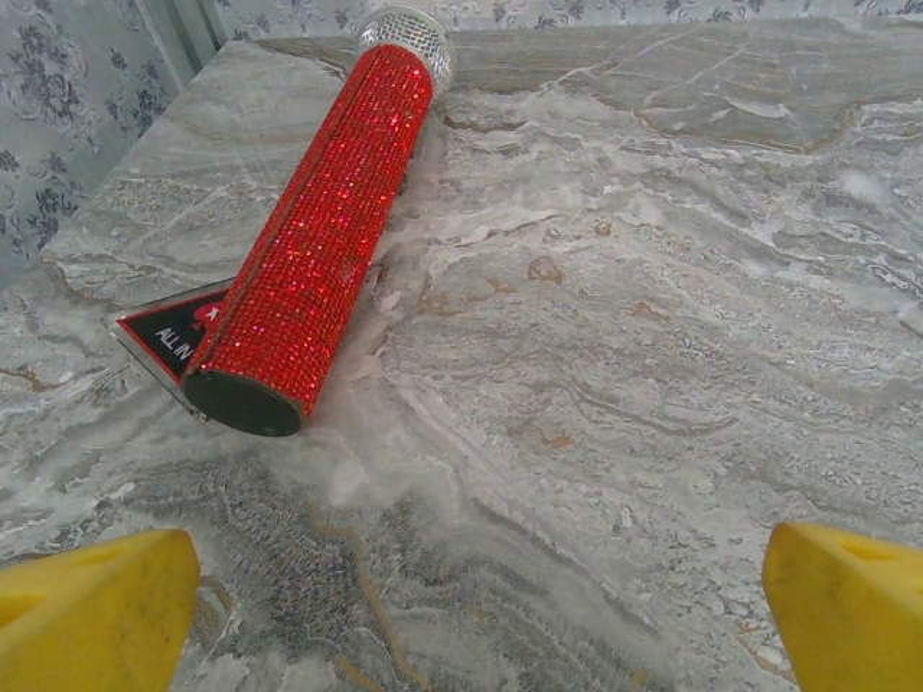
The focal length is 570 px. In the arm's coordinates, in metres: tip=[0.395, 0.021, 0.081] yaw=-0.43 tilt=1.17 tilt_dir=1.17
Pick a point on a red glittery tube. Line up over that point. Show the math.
Red glittery tube: pixel (254, 375)
Spot straight below the gripper: (495, 653)
Gap right in the picture ~ -0.065 m
Gap up in the picture ~ 0.064 m
Picture right, in the arm's axes = (cos(yaw), sin(yaw)) = (cos(-0.43), sin(-0.43)) = (0.909, -0.417)
Picture up, in the arm's axes = (-sin(yaw), cos(yaw)) = (0.417, 0.909)
Move = gap right * picture right + gap up * picture up = -0.065 * (0.909, -0.417) + 0.064 * (0.417, 0.909) = (-0.032, 0.085) m
Goal = tip + move = (0.395, 0.021) + (-0.032, 0.085) = (0.363, 0.106) m
Distance to move = sqrt((-0.032)**2 + 0.085**2) = 0.091 m
Lined up already (within 0.02 m)? 0.091 >= 0.02, so no
